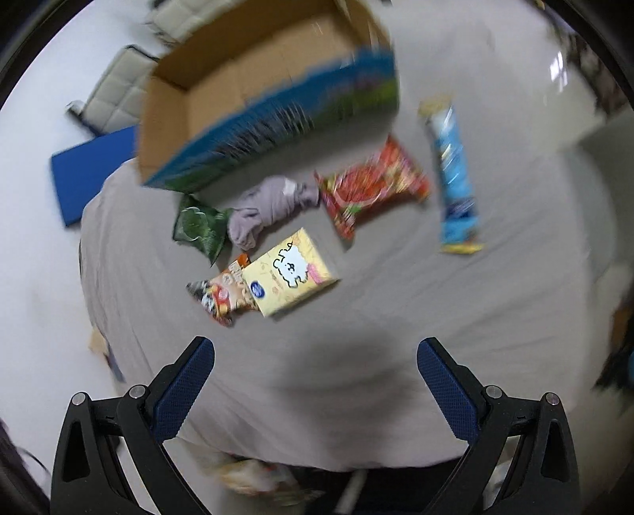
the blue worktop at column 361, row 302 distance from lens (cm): can't see any blue worktop
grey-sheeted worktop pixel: column 396, row 300
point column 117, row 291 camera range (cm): 49.5
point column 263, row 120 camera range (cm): 23.2
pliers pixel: pliers not found
